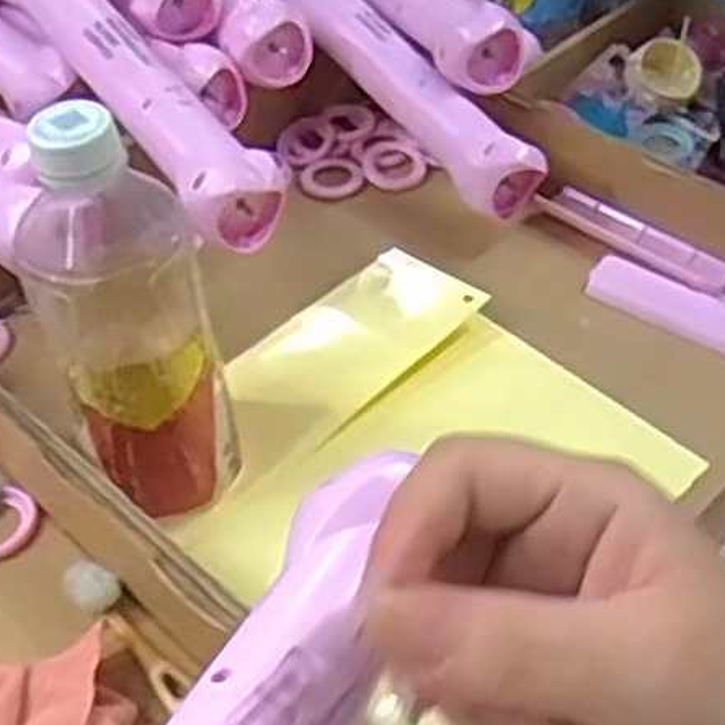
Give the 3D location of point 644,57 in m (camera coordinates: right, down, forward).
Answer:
(0.179, -0.194, 0.707)

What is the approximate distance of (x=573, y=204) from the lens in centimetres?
63.6

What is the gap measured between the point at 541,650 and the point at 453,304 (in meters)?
0.363

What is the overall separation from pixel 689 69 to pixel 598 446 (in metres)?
0.309

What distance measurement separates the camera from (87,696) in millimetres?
428

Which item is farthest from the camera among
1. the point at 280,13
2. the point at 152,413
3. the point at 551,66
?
the point at 551,66

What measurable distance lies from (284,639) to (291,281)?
34.6cm

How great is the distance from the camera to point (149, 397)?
0.451 metres

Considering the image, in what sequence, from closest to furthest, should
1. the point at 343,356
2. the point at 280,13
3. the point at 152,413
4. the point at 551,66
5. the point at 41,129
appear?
the point at 41,129, the point at 152,413, the point at 343,356, the point at 280,13, the point at 551,66

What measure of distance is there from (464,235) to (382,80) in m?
0.101

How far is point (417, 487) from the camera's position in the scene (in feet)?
0.796

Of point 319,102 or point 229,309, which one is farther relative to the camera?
point 319,102

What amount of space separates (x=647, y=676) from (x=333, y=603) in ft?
0.292

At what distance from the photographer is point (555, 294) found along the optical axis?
1.957ft

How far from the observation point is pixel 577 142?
0.634 m

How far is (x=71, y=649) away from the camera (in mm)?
439

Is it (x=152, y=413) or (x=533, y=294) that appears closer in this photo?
(x=152, y=413)

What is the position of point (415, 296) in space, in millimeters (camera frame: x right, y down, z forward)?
(27, -34, 579)

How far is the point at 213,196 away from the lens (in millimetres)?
525

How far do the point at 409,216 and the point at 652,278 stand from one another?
0.144 m

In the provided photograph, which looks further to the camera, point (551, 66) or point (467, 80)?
point (551, 66)

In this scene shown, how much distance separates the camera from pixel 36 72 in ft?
2.049

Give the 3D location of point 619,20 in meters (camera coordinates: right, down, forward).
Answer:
(0.170, -0.226, 0.735)
